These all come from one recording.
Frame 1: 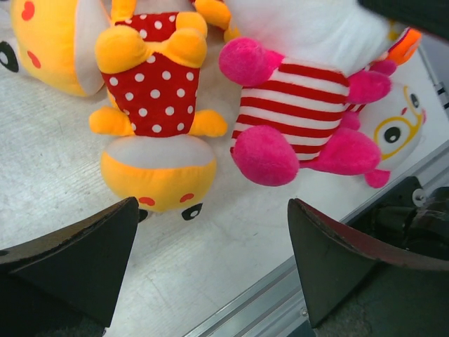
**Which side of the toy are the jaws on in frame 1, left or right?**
Left.

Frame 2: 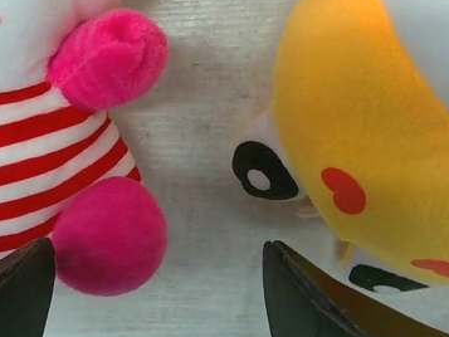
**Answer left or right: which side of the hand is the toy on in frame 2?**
Right.

